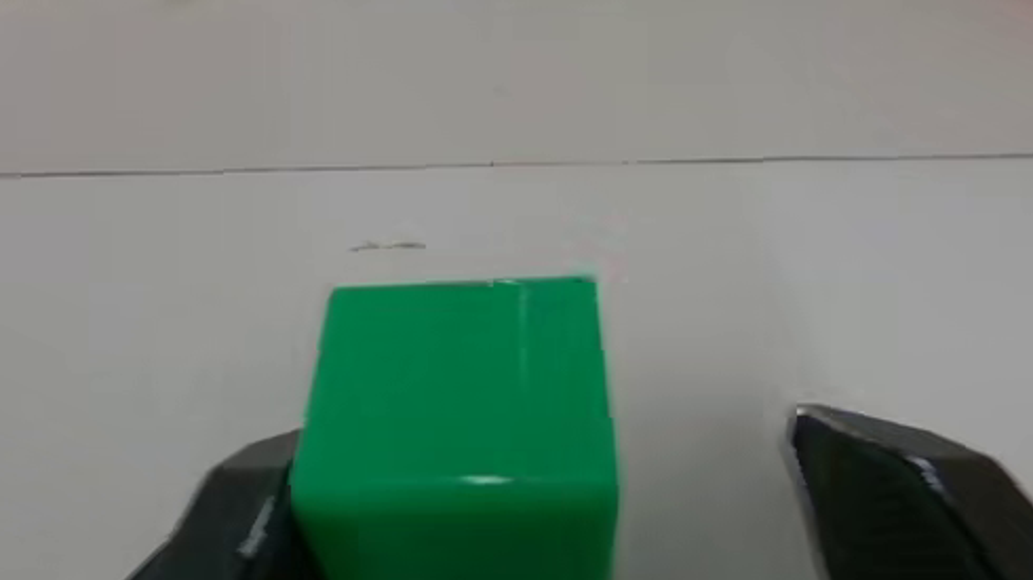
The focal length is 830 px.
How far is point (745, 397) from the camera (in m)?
0.110
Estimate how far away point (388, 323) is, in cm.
8.5
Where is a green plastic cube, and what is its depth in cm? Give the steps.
Position in the image: (456, 454)
Endpoints: (296, 457), (614, 457)
Apparent size = 614 − 296 = 318 px
Physical size ≈ 2.9 cm
Distance = focal length × physical size ÷ apparent size = 830 × 2.9 ÷ 318 = 7.6 cm
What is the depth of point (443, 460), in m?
0.074
